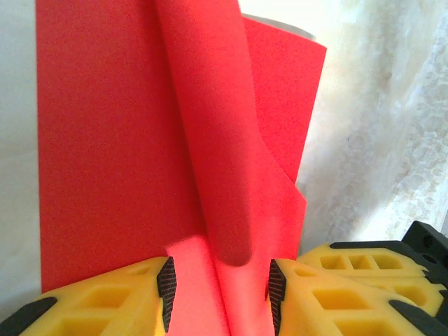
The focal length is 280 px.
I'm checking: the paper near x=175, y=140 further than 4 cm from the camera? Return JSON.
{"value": true}
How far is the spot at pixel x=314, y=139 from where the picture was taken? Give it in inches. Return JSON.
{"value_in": 5.2}
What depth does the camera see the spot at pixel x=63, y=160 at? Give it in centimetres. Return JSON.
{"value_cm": 6.4}
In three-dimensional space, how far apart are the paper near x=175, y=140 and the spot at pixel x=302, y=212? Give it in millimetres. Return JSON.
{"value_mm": 86}
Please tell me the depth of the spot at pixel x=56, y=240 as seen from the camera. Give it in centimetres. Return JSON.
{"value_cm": 6.8}
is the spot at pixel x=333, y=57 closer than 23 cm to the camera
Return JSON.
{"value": true}
